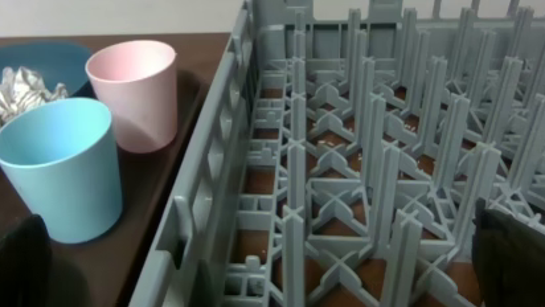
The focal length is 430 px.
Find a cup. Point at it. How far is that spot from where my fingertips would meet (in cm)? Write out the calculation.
Where the fingertips would meet: at (251, 251), depth ≈ 9.5 cm
Cup: at (42, 168), depth ≈ 25.3 cm
Ahead = object depth - fingertip depth = 25.3 - 9.5 = 15.8 cm
Right of the fingertips ≈ -12.4 cm
Down from the fingertips ≈ 1.0 cm
Straight-line distance = √(ahead² + right² + down²) = √(15.8² + (-12.4)² + 1.0²) = 20.1 cm
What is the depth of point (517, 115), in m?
0.375
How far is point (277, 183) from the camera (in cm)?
32.7
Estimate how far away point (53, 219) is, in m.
0.282
